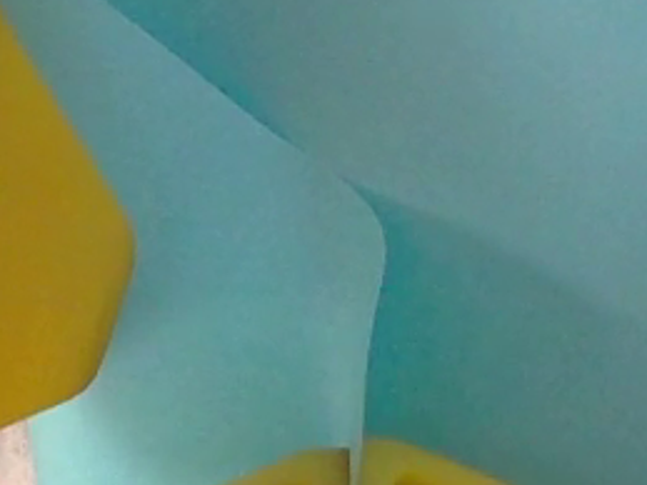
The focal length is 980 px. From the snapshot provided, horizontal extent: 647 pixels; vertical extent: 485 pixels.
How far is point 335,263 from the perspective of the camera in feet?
0.328

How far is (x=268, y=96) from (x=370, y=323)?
26mm

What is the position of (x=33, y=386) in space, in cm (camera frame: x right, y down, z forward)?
(-2.2, 1.1, 7.8)

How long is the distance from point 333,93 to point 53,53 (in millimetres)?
35

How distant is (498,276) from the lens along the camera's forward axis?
9.5 centimetres

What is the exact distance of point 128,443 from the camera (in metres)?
0.108

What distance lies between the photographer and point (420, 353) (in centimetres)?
9.7

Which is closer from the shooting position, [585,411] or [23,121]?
[23,121]

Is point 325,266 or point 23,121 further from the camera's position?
point 325,266

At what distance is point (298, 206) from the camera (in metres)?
0.101

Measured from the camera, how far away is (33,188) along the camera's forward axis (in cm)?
7.0

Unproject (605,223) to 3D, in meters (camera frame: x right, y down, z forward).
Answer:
(0.026, -0.002, 0.091)

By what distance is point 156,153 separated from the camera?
0.352 ft

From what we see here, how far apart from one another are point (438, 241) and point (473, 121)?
0.040 ft

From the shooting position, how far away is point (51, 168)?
0.237 ft

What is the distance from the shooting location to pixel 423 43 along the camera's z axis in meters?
0.097

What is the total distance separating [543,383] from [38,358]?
0.046 metres

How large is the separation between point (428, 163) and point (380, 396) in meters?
0.023

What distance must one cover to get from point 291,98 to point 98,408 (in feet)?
0.131

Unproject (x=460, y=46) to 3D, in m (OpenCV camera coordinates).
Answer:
(0.014, -0.020, 0.095)

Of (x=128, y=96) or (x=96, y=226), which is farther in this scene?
(x=128, y=96)
